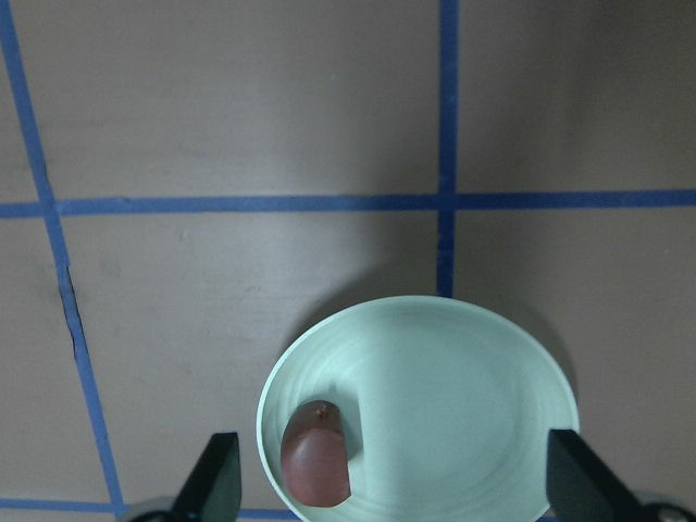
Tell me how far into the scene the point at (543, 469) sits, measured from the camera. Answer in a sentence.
It's about 32.6 centimetres away.
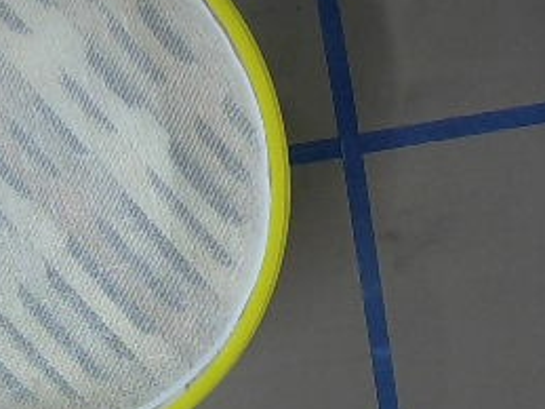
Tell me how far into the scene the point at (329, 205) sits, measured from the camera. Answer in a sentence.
It's about 47.9 centimetres away.
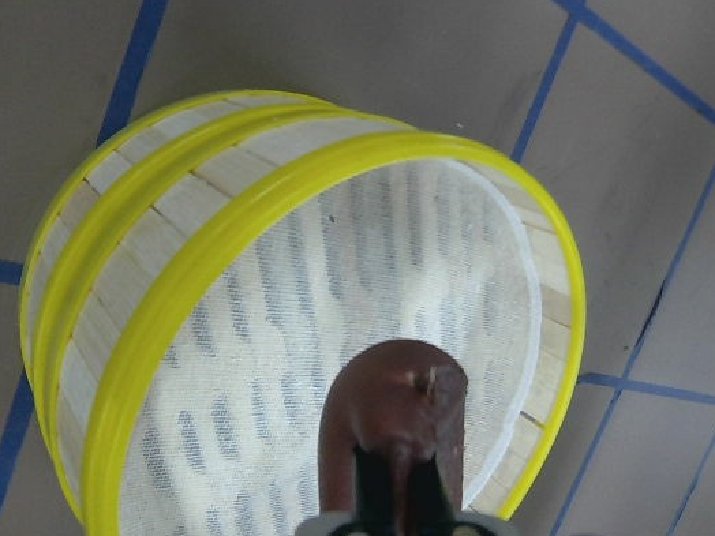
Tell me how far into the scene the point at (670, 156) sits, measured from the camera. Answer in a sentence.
It's about 50.4 centimetres away.
